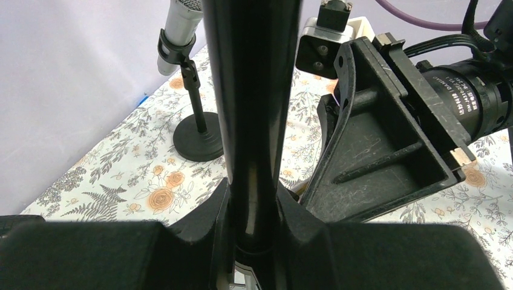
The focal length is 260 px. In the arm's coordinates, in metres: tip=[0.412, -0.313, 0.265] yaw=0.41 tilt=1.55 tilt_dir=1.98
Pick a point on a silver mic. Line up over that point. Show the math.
Silver mic: at (186, 13)
Going straight down, the gripper lands at: (256, 280)
Error right in the picture ≈ -0.070 m
Error up in the picture ≈ 0.185 m
Picture right, in the arm's axes = (cos(yaw), sin(yaw)) = (cos(0.41), sin(0.41)) = (0.917, 0.399)
Picture up, in the arm's axes = (-sin(yaw), cos(yaw)) = (-0.399, 0.917)
Move = error right * picture right + error up * picture up = -0.070 * (0.917, 0.399) + 0.185 * (-0.399, 0.917) = (-0.138, 0.142) m
Target = tip + move = (0.412, -0.313) + (-0.138, 0.142) = (0.274, -0.171) m
Distance to move = sqrt((-0.138)^2 + 0.142^2) = 0.198 m
Lined up before the move (within 0.02 m)? 0.198 >= 0.02, so no
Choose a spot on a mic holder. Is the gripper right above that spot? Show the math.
Mic holder: at (196, 136)
Going straight down, the gripper lands at: (256, 280)
Error right in the picture ≈ -0.111 m
Error up in the picture ≈ 0.235 m
Picture right, in the arm's axes = (cos(yaw), sin(yaw)) = (cos(0.41), sin(0.41)) = (0.917, 0.399)
Picture up, in the arm's axes = (-sin(yaw), cos(yaw)) = (-0.399, 0.917)
Move = error right * picture right + error up * picture up = -0.111 * (0.917, 0.399) + 0.235 * (-0.399, 0.917) = (-0.196, 0.171) m
Target = tip + move = (0.412, -0.313) + (-0.196, 0.171) = (0.216, -0.142) m
Distance to move = sqrt((-0.196)^2 + 0.171^2) = 0.260 m
Lined up (within 0.02 m)? 0.260 >= 0.02, so no
